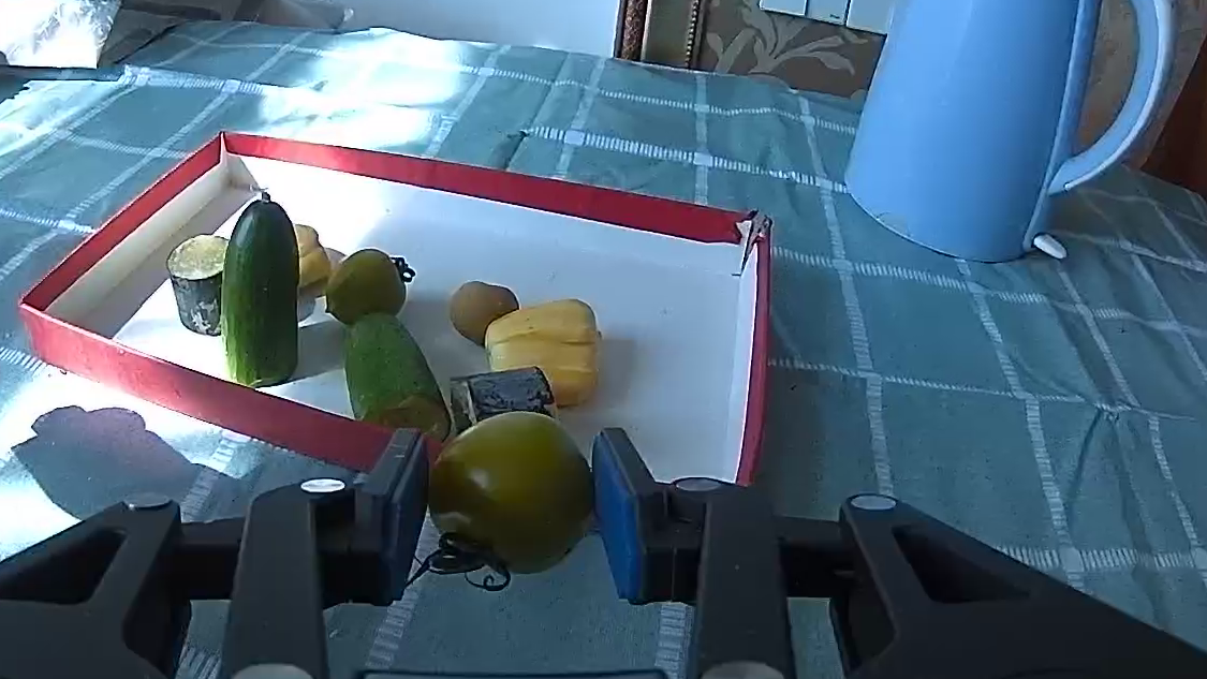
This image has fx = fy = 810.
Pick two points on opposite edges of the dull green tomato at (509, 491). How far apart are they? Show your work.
True size ≈ 2.9 cm
Edge pixels: (475, 425), (549, 568)
Size in pixels = √((549 - 475)² + (568 - 425)²) = 161 px
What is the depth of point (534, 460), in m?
0.14
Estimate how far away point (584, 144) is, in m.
0.55
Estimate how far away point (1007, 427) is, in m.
0.33
